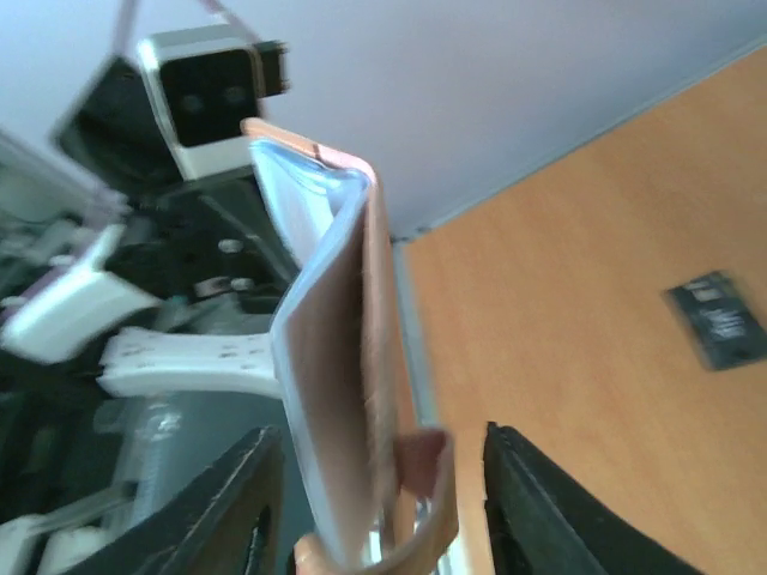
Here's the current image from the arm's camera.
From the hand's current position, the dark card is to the right.
